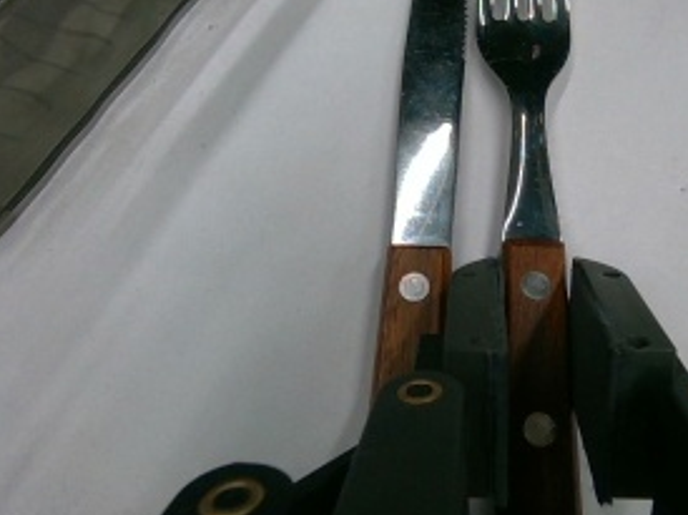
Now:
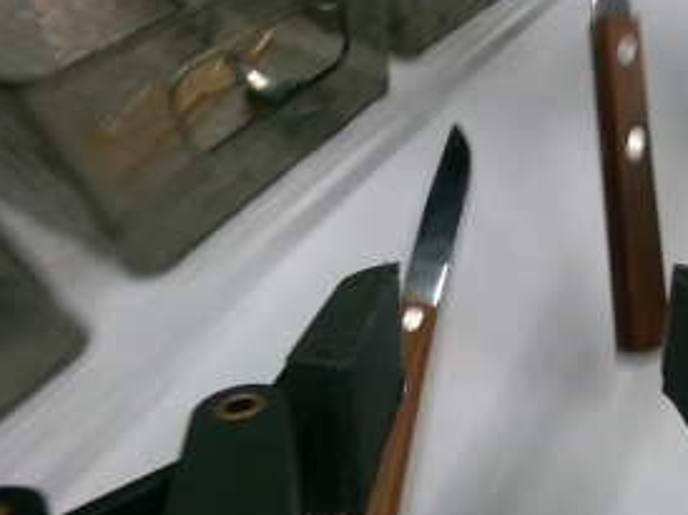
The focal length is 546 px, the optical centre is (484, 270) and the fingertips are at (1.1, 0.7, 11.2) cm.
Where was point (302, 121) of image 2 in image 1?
out of view
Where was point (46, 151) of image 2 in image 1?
out of view
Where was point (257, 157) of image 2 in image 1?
[96, 18]
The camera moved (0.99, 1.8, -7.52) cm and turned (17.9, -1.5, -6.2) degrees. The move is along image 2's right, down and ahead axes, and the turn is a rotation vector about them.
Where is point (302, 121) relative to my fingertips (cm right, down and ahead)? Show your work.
Match in image 1: out of view, so can't triangulate
Depth by eye ≈ 22.3 cm
Right of the camera = (x - centre x) · depth / focal length = (302 - 484) · 22.3 / 546 = -7.4 cm
Down from the camera = (y - centre y) · depth / focal length = (121 - 270) · 22.3 / 546 = -6.1 cm
Offset = (right, down, depth) - fingertips = (-7.4, -6.1, 22.3) - (1.1, 0.7, 11.2) = (-8.5, -6.8, 11.1) cm
If I closed now, would that point be between the fingertips? no
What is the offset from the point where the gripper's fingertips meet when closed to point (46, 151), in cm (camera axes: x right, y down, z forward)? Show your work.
Match in image 1: out of view, so can't triangulate
Depth by eye ≈ 14.6 cm
Right of the camera ≈ -11.9 cm
Down from the camera ≈ -3.2 cm
Offset = (right, down, depth) - fingertips = (-11.9, -3.2, 14.6) - (1.1, 0.7, 11.2) = (-13.0, -3.9, 3.4) cm
If I closed now, would that point be between the fingertips? no
